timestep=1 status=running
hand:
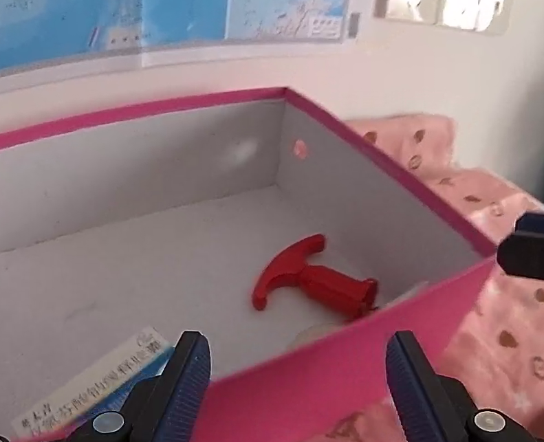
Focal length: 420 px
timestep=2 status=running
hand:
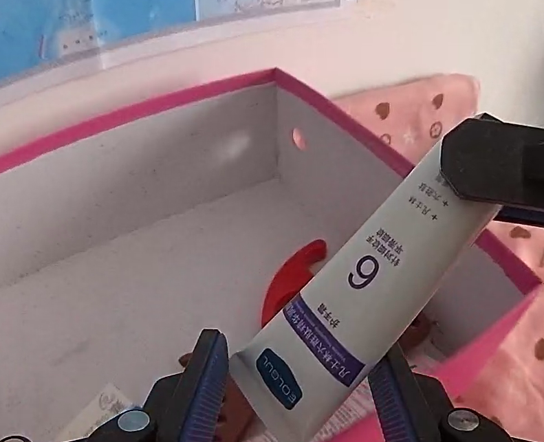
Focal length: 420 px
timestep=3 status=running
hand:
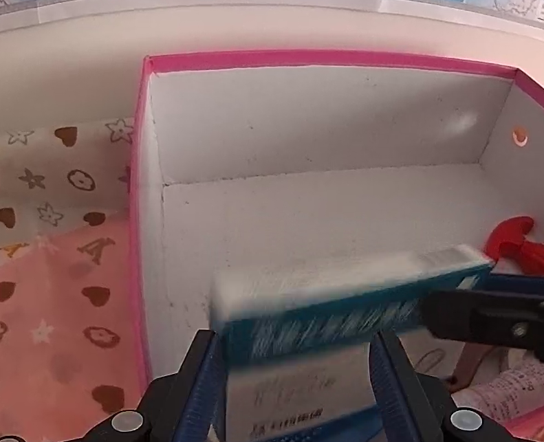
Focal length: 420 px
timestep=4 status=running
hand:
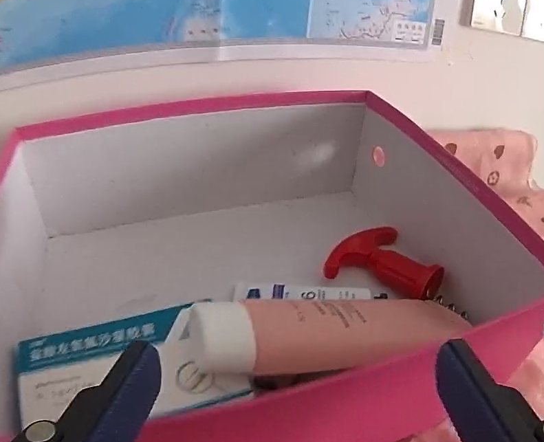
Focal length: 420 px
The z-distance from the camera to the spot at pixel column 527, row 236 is 8.1 inches.
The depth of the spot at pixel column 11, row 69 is 10.7 inches.
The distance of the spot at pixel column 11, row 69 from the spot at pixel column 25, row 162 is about 3.0 inches.
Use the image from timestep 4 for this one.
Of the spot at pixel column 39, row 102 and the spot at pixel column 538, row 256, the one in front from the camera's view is the spot at pixel column 538, row 256.
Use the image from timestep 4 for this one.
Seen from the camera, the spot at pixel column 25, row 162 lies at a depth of 11.1 inches.
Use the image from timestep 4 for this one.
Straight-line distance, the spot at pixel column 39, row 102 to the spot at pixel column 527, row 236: 14.1 inches.
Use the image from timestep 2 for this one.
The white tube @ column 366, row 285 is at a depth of 3.9 inches.
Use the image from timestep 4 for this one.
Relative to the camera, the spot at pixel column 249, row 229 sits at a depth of 13.9 inches.
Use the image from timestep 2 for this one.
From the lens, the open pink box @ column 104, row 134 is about 10.5 inches away.
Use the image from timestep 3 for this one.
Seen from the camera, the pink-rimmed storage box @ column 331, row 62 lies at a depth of 10.4 inches.
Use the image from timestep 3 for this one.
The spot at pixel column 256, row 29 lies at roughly 10.9 inches from the camera.
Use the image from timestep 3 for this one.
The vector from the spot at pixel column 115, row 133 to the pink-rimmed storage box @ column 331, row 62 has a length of 6.1 inches.
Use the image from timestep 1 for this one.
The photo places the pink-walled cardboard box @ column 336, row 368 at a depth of 6.9 inches.
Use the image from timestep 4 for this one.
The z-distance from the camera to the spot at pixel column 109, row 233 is 13.4 inches.
